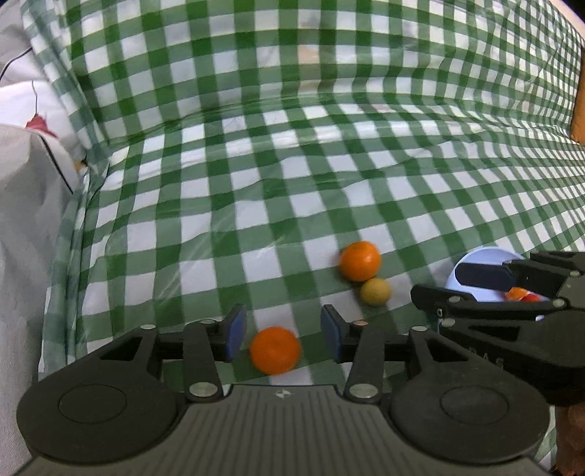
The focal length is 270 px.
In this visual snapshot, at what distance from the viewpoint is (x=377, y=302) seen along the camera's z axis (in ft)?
0.759

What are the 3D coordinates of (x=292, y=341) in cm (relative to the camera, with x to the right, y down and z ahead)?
(0.6, 7.3, 19.8)

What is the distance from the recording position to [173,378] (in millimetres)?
188

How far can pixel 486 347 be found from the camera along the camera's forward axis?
87 millimetres

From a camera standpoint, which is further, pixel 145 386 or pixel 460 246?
pixel 460 246

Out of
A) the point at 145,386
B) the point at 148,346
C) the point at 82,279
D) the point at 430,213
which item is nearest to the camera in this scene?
the point at 145,386

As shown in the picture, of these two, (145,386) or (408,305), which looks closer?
(145,386)

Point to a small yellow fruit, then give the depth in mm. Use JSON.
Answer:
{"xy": [374, 290], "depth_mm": 231}

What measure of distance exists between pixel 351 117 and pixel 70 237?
415 millimetres

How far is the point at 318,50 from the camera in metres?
0.333

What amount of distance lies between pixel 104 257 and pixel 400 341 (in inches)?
11.03

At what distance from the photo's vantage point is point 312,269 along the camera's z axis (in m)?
0.258

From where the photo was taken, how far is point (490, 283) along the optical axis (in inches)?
6.20

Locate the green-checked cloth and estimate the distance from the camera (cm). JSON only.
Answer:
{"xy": [255, 182], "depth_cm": 30.5}

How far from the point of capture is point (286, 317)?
23.2cm

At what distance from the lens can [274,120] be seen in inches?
14.62

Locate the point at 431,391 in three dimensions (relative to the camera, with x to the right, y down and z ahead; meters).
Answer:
(0.037, 0.037, 0.054)

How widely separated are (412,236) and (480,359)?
0.232m

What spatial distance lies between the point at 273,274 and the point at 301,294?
0.032 metres
